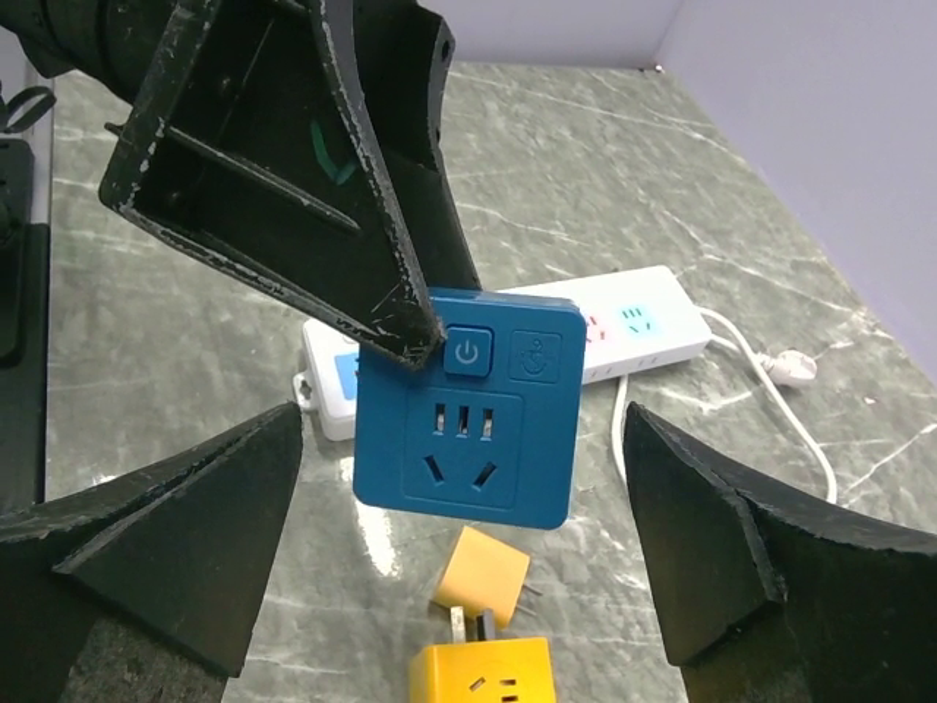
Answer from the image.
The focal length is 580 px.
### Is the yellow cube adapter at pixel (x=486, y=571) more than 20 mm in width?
Yes

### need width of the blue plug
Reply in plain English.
Around 57 mm across.

